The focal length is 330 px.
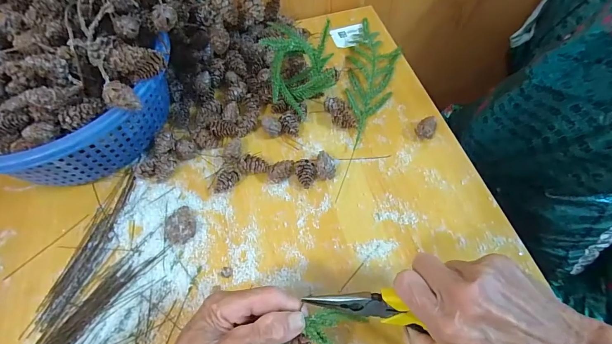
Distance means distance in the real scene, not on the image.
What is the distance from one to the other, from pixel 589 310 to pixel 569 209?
0.20m

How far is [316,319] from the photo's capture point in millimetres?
258

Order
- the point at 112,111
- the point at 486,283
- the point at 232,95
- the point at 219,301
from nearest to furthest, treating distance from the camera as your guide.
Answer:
1. the point at 486,283
2. the point at 219,301
3. the point at 112,111
4. the point at 232,95

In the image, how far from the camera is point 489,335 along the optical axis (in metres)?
0.20

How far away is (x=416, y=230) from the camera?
14.12 inches

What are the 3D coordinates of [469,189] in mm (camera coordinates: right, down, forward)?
(189, 20, 380)

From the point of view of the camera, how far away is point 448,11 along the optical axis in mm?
661

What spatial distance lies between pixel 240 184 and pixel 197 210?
2.25 inches

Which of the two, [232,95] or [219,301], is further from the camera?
[232,95]

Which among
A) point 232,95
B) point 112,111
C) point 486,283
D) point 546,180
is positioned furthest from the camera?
point 546,180

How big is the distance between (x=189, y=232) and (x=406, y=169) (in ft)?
0.86

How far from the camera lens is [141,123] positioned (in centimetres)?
38.7

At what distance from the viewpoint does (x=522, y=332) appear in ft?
0.66

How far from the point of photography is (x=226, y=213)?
38.1cm

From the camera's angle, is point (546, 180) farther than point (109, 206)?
Yes

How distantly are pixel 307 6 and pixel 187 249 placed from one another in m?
0.44

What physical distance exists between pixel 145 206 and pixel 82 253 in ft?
0.26

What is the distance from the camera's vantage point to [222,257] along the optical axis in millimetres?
353

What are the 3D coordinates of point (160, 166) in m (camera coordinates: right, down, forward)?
(-0.176, -0.006, 0.399)

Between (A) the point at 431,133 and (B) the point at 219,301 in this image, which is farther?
(A) the point at 431,133

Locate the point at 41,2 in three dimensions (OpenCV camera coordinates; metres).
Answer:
(-0.254, -0.163, 0.316)

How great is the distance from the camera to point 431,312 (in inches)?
8.68

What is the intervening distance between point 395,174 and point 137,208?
309 mm
